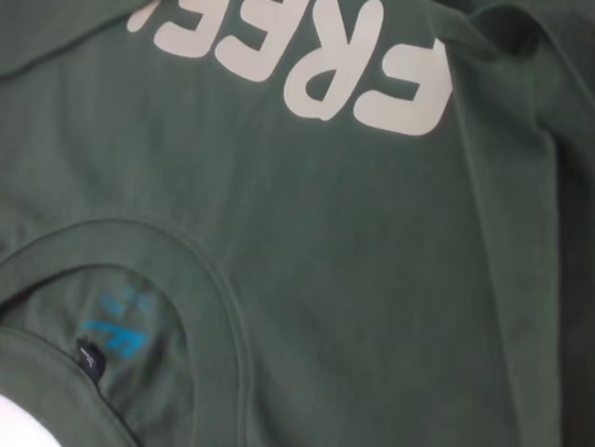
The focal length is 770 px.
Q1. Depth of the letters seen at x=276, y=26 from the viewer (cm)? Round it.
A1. 33

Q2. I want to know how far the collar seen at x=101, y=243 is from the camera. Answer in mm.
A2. 337

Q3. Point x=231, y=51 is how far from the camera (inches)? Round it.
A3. 13

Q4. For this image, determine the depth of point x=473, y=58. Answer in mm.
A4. 268

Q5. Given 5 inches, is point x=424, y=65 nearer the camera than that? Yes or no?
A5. no

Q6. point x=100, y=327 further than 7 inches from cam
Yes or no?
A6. yes

